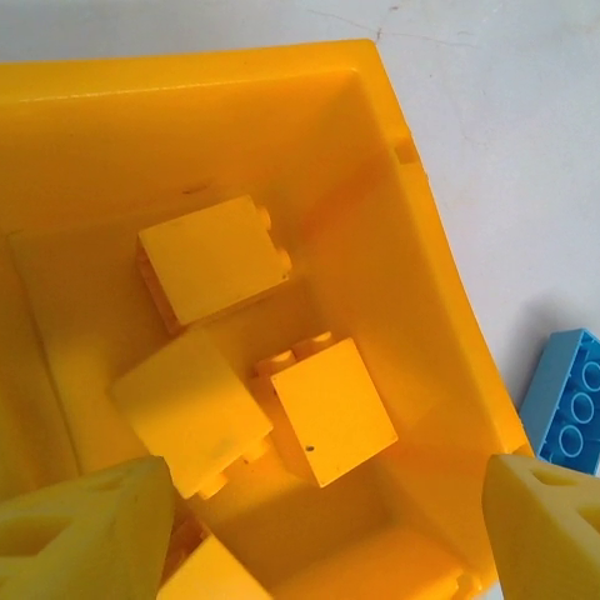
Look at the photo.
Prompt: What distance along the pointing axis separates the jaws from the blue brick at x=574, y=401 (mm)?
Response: 107 mm

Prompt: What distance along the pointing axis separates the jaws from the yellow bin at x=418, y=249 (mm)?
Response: 56 mm

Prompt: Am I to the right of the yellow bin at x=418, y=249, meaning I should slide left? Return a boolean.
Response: false

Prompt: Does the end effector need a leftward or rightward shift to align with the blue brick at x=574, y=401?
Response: right

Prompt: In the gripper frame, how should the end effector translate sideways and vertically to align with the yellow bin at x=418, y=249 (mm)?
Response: right 24 mm / up 27 mm

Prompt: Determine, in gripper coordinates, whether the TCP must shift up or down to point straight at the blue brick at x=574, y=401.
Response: down

